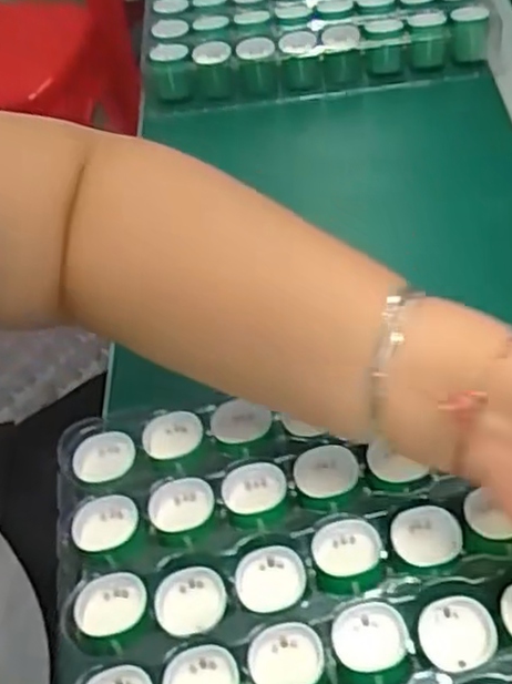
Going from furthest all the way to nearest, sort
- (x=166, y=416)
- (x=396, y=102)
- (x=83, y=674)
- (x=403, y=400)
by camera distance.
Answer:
(x=396, y=102) → (x=166, y=416) → (x=83, y=674) → (x=403, y=400)

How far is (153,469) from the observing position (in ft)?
1.30

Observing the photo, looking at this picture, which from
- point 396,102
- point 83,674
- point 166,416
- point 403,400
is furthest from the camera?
point 396,102

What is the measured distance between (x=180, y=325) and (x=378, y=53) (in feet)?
1.23

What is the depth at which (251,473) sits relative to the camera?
38.5 centimetres

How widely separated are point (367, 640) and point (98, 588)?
0.403 ft

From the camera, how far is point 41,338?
3.132 ft

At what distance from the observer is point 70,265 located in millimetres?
336

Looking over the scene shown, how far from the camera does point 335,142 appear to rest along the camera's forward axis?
60.2 centimetres

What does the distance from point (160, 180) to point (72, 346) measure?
0.65 meters

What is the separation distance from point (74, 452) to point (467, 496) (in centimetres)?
19.7

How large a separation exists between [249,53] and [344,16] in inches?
3.43

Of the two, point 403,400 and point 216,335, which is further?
point 216,335

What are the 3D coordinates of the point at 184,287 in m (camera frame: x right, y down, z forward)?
(-0.030, -0.023, 0.327)

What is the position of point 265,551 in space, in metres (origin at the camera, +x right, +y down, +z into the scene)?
(0.005, 0.095, 0.359)

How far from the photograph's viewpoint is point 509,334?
0.28 metres

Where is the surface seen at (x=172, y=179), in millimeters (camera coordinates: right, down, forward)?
(-37, -72, 338)

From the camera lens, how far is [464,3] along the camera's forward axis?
1.988ft

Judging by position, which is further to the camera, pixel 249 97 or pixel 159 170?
pixel 249 97

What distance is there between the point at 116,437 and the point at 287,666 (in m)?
0.14

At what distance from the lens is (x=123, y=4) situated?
1906 mm

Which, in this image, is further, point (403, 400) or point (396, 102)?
point (396, 102)

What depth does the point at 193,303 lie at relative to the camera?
329 mm
